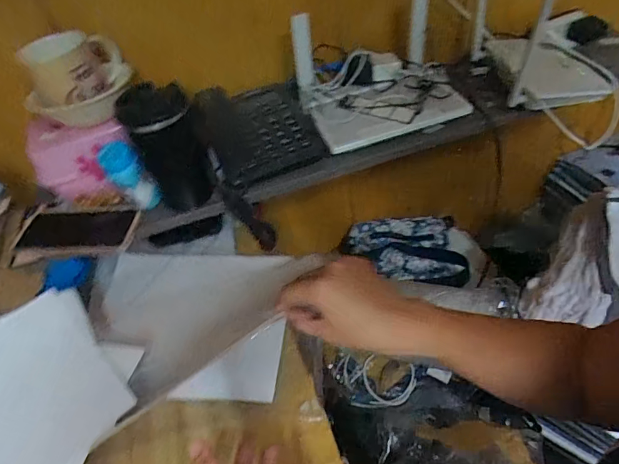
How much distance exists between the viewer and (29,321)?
0.49 metres

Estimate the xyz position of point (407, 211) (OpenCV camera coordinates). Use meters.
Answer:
(0.275, -0.057, 1.197)

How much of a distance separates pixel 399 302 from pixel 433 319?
31 millimetres

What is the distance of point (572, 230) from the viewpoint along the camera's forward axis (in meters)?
0.80

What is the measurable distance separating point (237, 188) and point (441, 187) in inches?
27.01

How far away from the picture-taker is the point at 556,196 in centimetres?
109.8

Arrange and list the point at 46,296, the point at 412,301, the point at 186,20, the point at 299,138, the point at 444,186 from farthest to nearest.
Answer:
the point at 444,186 > the point at 186,20 > the point at 299,138 > the point at 46,296 > the point at 412,301

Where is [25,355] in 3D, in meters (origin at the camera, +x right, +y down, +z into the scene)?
(-0.308, 0.134, 0.466)

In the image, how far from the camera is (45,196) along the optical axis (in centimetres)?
61.4

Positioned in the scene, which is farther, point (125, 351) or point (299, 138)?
point (299, 138)

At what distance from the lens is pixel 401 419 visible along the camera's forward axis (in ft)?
2.44

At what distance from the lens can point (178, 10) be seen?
698 millimetres

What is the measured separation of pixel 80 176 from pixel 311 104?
0.34 meters

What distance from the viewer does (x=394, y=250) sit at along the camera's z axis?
3.146 feet

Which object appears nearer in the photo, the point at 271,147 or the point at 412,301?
the point at 412,301

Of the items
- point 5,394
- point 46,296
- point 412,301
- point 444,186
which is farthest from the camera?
point 444,186

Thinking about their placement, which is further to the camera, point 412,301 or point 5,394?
point 5,394

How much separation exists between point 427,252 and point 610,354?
693 millimetres

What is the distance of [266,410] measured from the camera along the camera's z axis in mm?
442

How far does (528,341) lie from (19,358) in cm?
50.6

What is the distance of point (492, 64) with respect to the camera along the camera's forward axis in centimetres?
74.4

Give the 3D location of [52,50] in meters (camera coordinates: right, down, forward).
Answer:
(-0.300, -0.212, 0.500)

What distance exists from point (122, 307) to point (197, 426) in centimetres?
20.0
